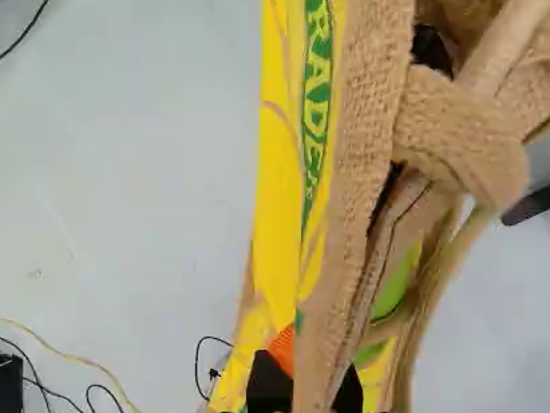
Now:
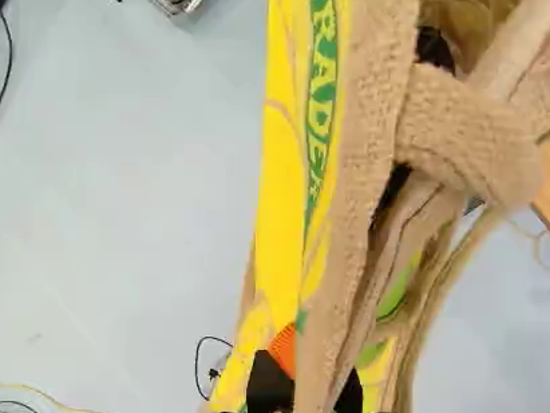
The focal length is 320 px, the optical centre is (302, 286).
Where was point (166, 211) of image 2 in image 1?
[202, 163]
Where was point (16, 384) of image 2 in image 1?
[6, 320]
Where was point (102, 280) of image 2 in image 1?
[119, 226]
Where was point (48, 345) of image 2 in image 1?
[48, 284]
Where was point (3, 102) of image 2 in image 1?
[41, 14]
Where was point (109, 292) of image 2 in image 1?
[124, 240]
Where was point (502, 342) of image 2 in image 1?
[524, 356]
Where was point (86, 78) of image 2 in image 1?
[139, 4]
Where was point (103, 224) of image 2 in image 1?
[130, 166]
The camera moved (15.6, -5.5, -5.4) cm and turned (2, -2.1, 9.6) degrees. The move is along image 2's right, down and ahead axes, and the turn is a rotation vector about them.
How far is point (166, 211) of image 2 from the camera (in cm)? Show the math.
Match in image 1: (202, 163)
Lens distortion: small
Corrected for the turn = (202, 163) rotated by (-2, 2.1, -9.6) degrees = (198, 194)
Disparity in x = 198 - 166 = 32 px
Pixels from centre = 198 - 302 = -104 px
Depth = (focal length × move right - pixels from centre × move ahead) / disparity = (320 × 15.6 - (-104) × (-5.4)) / 32 = (4992 - 561.6) / 32 = 4430.4 / 32 = 138.4 cm
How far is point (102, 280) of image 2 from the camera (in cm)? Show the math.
Match in image 1: (119, 226)
Lens distortion: small
Corrected for the turn = (119, 226) rotated by (-2, 2.1, -9.6) degrees = (129, 268)
Disparity in x = 129 - 102 = 27 px
Pixels from centre = 129 - 302 = -173 px
Depth = (focal length × move right - pixels from centre × move ahead) / disparity = (320 × 15.6 - (-173) × (-5.4)) / 27 = (4992 - 934.2) / 27 = 4057.8 / 27 = 150.3 cm
